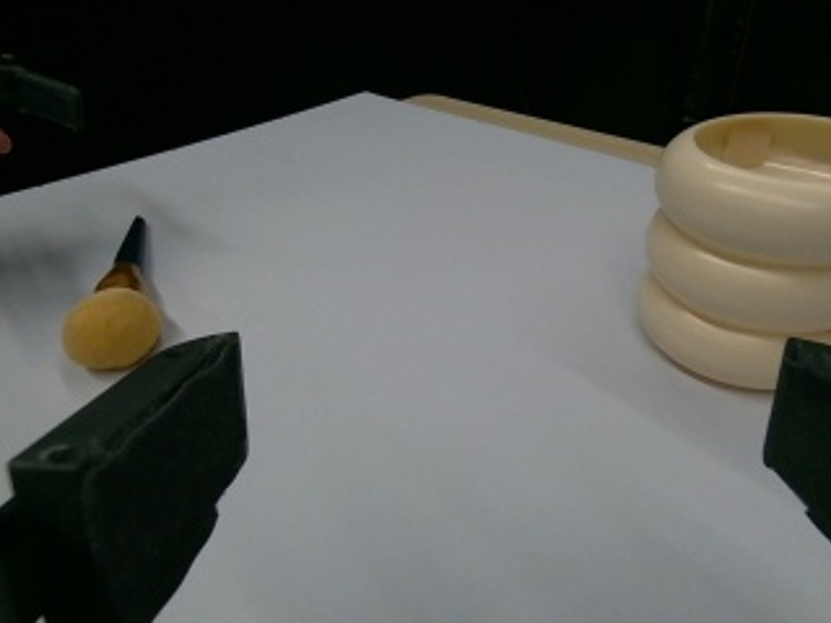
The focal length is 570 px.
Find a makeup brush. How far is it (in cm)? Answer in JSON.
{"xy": [115, 320], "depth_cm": 28.5}
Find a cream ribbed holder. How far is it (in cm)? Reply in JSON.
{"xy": [795, 193], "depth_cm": 20.3}
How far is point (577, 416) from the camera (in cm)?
24.6
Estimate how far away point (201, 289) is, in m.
0.358
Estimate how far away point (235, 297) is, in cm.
34.7
